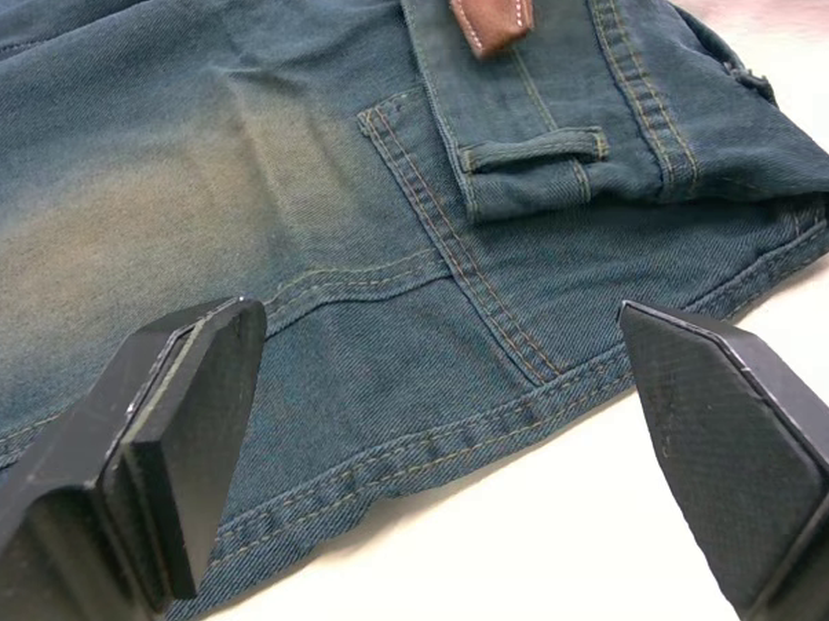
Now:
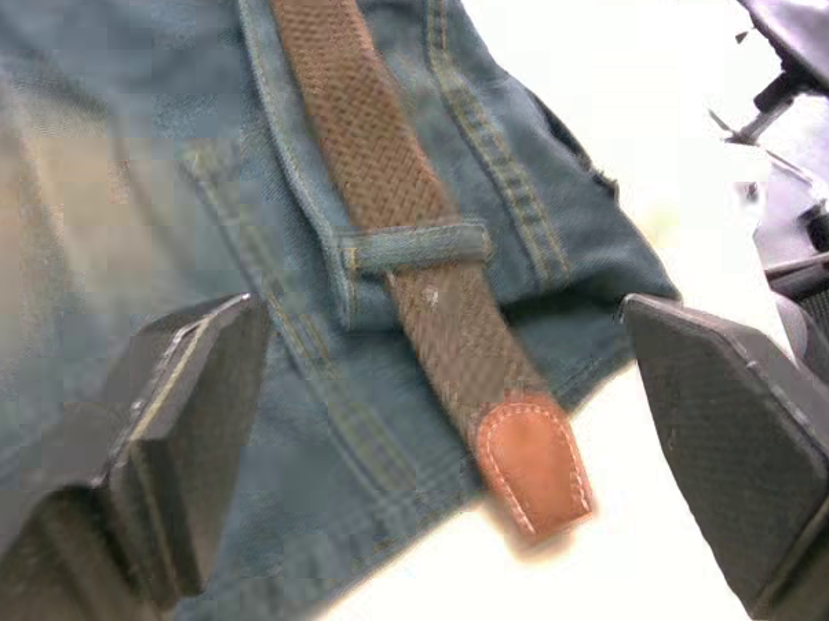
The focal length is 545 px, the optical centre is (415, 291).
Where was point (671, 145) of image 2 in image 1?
out of view
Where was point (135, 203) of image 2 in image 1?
[323, 156]
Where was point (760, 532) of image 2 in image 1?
on the gripper
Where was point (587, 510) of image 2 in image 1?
hidden
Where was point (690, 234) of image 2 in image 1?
out of view
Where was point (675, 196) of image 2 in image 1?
out of view
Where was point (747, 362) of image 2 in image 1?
on the gripper
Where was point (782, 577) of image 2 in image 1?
on the gripper
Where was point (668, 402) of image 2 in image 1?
on the gripper
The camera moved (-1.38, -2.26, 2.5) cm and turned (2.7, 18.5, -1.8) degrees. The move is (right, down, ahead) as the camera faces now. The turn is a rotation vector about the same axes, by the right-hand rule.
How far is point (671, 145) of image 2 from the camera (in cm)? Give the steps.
Same point in image 1: out of view, so can't triangulate
Depth by eye ≈ 32.7 cm
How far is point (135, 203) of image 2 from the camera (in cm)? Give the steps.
Same point in image 1: (323, 156)
Lens distortion: small
Without the rotation = (323, 156) rotated by (-2.7, -18.5, 1.8) degrees = (131, 163)
Shift in y = 163 - 203 = -40 px
Pixels from centre = 163 - 291 = -128 px
Depth = (focal length · move down - pixels from centre · move ahead) / shift = (545 · (-2.26) - (-128) · 2.5) / (-40) = (-1231.7 - (-320)) / (-40) = -911.7 / (-40) = 22.8 cm
